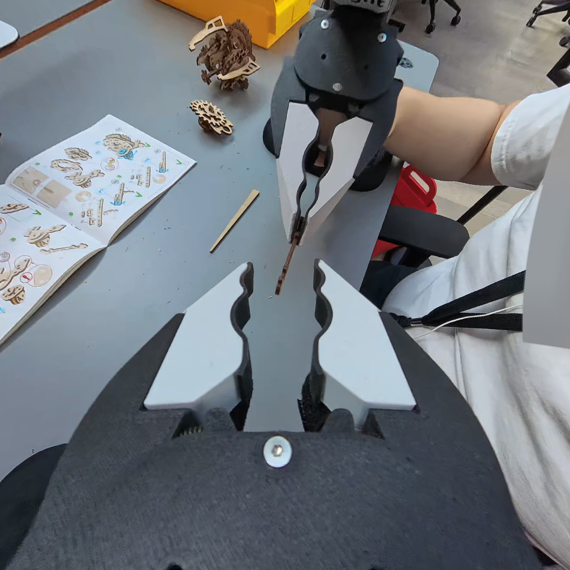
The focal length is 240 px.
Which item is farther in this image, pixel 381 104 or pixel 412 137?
pixel 412 137

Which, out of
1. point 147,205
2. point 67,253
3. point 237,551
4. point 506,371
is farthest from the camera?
point 147,205

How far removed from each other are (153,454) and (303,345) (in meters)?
0.200

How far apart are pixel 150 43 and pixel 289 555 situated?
1.986ft

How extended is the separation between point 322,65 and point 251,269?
0.519 feet

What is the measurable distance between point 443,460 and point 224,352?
62 mm

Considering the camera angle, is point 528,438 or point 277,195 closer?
point 528,438

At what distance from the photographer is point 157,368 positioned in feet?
0.237

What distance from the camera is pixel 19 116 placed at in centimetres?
30.2

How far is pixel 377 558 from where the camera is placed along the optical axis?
0.038 meters

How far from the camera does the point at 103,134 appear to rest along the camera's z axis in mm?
307

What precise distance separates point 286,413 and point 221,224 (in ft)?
0.701

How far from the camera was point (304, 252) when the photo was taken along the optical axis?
0.931ft

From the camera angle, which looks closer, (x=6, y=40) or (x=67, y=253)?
(x=67, y=253)

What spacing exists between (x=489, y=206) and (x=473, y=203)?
12.2 cm

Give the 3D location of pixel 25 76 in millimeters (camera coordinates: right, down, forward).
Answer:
(-357, -286, 329)

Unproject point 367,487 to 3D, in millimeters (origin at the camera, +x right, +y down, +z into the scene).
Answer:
(16, 38, 45)

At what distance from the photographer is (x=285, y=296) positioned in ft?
0.853

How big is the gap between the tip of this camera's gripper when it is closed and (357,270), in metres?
0.158

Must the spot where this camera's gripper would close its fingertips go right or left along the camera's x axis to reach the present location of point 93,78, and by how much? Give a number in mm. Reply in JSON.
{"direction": "left", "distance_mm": 276}

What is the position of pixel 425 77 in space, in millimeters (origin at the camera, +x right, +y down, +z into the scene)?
(272, -400, 462)

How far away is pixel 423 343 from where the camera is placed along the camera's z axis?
0.278 m

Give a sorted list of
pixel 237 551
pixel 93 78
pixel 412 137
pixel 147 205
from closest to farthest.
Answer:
pixel 237 551
pixel 147 205
pixel 412 137
pixel 93 78

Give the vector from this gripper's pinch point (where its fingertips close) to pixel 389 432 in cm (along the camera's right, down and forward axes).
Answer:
(2.5, 4.9, -9.6)

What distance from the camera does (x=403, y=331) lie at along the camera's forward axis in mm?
85

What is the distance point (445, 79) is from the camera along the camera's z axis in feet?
6.124

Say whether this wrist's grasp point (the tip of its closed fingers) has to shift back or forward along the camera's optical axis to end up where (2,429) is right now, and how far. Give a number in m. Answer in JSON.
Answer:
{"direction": "forward", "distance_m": 0.035}
